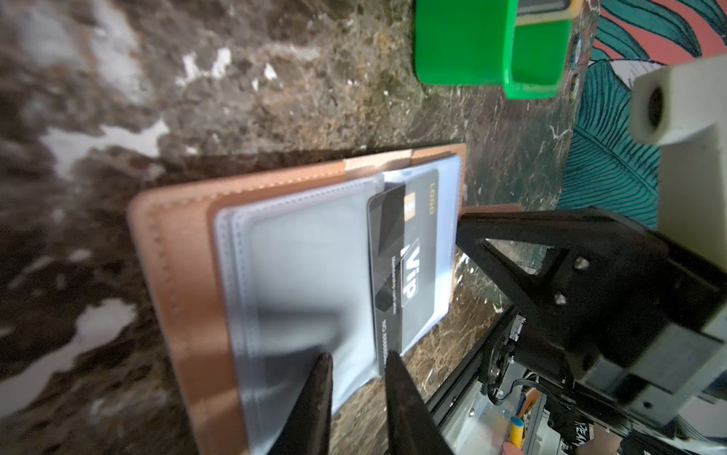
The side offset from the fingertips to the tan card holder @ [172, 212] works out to 4 cm to the left.
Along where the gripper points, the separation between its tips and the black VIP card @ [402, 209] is 4 cm.
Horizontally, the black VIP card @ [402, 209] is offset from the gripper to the right.
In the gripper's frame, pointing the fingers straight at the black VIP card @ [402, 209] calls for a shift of 2 cm to the right and 4 cm up.
